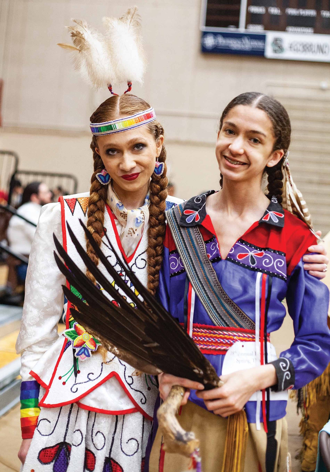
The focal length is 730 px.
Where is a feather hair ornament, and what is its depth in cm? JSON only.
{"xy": [108, 51], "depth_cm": 196.5}
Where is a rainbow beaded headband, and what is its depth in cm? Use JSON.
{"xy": [123, 123], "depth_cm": 188.9}
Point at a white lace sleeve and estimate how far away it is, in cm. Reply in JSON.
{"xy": [41, 292], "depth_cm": 192.9}
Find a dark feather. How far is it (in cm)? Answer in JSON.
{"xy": [130, 323], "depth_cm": 161.4}
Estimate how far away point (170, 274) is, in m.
1.837
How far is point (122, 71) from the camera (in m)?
1.969
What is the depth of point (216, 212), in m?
1.844
